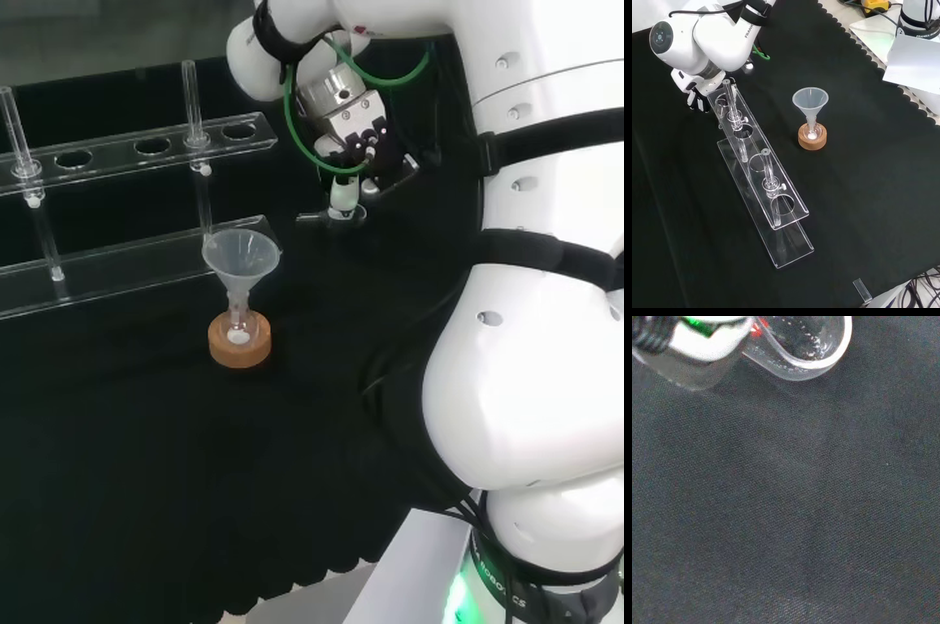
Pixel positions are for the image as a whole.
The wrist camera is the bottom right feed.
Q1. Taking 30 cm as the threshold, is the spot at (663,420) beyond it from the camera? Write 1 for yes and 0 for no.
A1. 0

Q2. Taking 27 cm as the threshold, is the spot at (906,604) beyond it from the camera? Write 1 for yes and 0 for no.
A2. 0

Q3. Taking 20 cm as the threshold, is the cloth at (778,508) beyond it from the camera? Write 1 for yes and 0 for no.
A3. 0

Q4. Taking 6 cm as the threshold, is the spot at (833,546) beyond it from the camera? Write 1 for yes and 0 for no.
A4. 1

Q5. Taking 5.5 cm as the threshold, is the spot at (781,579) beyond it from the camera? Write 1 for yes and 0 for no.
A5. 1

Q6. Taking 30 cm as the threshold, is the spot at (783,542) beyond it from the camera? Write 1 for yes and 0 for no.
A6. 0

